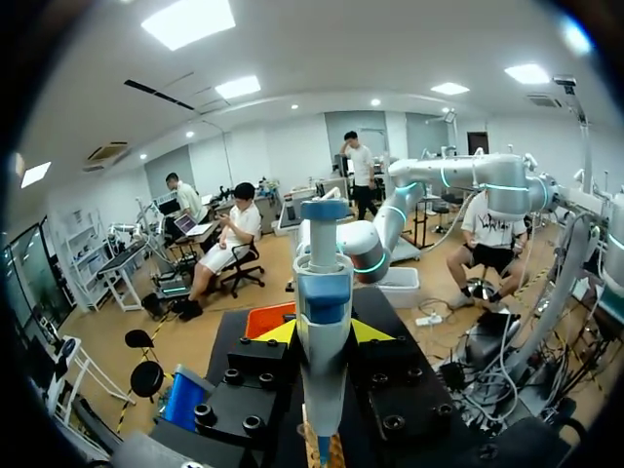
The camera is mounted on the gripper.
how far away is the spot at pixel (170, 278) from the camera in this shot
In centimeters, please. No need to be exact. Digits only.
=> 211
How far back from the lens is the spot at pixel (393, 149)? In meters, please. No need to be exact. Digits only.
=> 5.21
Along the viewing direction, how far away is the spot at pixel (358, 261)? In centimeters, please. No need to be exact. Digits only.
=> 49
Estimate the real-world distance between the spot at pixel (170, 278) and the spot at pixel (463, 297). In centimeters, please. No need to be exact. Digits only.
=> 330
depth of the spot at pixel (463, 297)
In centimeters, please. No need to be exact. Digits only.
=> 154
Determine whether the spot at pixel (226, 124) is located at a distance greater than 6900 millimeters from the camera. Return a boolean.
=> false
